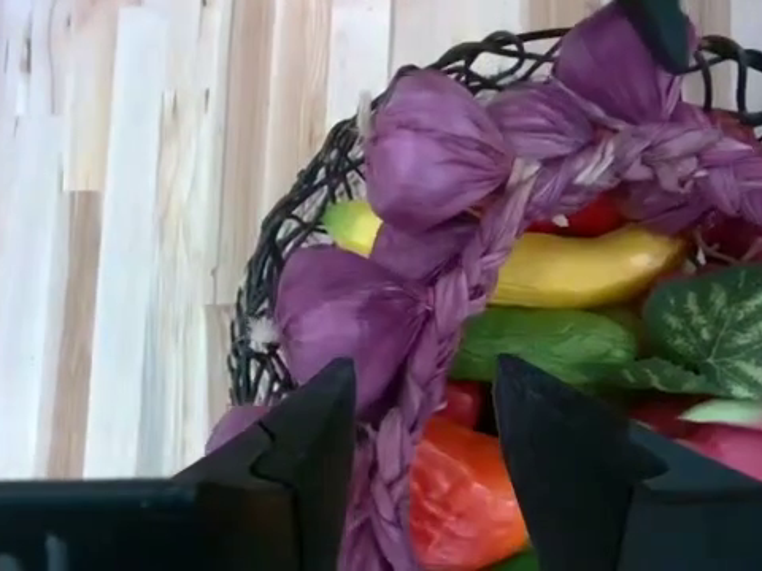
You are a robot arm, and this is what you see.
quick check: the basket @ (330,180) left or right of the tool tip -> left
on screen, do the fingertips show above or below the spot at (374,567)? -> Above
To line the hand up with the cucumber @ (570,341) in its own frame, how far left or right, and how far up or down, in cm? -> right 7.3 / down 4.1
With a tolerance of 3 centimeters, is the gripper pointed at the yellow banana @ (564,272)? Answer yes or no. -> No
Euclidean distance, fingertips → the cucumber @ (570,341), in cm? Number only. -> 13.4
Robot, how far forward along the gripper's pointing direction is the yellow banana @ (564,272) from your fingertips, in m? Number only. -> 0.118
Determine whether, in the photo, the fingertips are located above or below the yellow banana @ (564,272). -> Below
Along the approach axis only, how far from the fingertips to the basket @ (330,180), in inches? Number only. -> 6.6
